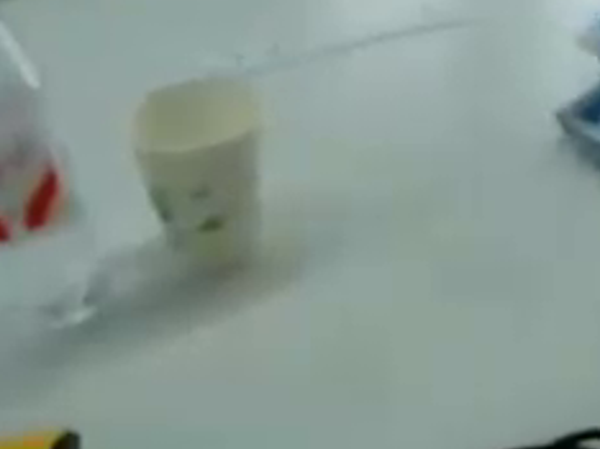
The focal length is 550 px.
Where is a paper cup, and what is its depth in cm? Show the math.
Pixel: (193, 129)
Edge pixels: (197, 80), (197, 265)
Size in the image = 265 - 80 = 185 px
Real size ≈ 9.4 cm
Distance from the camera = focal length × real size / size in the image = 550 × 9.4 / 185 = 27.9 cm
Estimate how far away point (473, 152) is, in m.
0.363
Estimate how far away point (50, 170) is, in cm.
19.4
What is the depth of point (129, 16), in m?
0.595
